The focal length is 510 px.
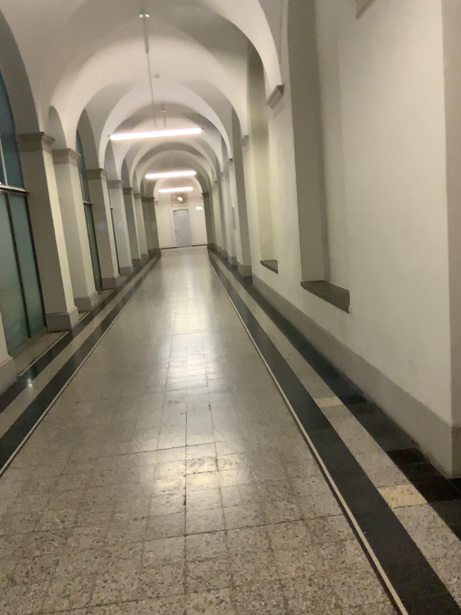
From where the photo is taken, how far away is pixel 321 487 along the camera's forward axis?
2.81 m

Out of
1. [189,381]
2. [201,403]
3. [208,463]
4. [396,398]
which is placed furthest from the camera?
[189,381]

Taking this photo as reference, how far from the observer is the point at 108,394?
15.4 ft

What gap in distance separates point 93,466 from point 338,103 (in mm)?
3315

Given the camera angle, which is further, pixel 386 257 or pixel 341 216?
pixel 341 216

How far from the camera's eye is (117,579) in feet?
7.34

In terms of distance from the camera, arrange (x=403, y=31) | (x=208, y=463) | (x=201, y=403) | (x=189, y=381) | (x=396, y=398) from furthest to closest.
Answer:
(x=189, y=381) > (x=201, y=403) > (x=396, y=398) > (x=208, y=463) > (x=403, y=31)

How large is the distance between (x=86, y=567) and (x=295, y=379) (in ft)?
8.91

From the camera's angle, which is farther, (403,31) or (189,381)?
(189,381)

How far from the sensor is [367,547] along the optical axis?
229 centimetres

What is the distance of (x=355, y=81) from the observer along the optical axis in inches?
144

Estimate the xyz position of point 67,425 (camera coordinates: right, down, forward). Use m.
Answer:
(-1.29, 0.99, 4.06)

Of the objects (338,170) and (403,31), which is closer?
(403,31)

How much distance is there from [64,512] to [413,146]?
280 cm

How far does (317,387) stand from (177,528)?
217cm

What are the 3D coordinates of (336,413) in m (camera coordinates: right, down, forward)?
(0.80, 0.84, 3.79)

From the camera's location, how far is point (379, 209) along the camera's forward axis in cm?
345

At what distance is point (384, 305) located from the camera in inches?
140

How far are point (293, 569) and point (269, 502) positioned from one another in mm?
529

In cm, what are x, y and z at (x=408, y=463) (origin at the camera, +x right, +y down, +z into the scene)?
(105, 95, 298)

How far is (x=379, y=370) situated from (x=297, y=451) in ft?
3.22

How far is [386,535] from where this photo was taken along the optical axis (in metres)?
2.36

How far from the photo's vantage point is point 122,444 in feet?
11.9
